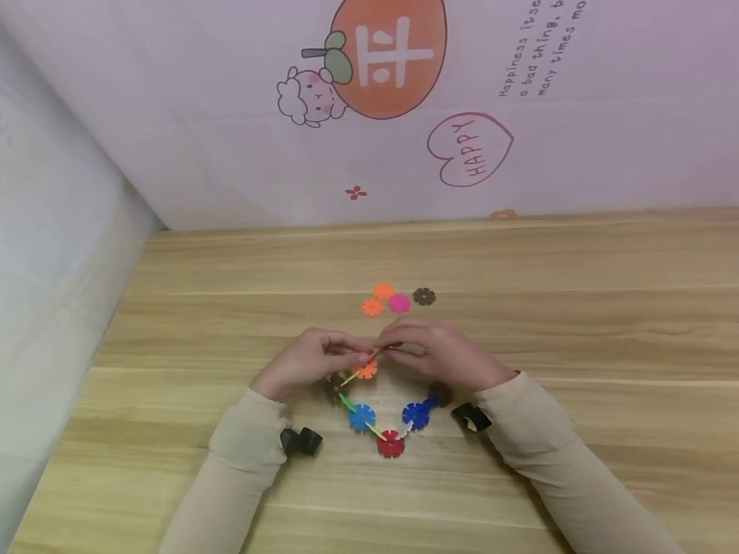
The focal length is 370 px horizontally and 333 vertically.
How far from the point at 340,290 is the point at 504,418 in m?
0.291

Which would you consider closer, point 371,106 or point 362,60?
point 362,60

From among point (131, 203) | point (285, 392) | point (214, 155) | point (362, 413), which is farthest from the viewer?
point (131, 203)

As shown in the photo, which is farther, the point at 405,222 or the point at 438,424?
the point at 405,222

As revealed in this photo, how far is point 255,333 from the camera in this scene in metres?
0.533

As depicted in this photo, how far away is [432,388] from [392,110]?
0.391 m

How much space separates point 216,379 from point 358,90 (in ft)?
1.513

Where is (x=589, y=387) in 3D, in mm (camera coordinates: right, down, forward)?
(264, 150, 492)

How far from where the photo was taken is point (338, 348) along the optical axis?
46.4cm

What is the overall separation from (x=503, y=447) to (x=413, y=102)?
1.443ft

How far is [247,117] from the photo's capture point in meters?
0.473

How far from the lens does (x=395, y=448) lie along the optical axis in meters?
0.439

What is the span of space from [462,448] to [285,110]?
1.676 feet

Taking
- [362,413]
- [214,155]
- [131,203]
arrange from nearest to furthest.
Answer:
[362,413] < [214,155] < [131,203]

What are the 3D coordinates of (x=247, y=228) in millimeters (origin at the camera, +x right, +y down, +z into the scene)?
(-225, -100, 652)

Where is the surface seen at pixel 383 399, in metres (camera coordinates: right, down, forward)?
(0.017, 0.176, 0.483)

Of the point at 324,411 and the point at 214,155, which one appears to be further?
the point at 214,155

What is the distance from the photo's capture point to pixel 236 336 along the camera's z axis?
53.0 centimetres

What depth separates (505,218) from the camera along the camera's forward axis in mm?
655

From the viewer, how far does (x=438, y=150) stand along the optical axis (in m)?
0.529

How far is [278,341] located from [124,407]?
9.20 inches

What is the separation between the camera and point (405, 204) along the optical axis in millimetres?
626

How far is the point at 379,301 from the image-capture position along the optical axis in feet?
1.859
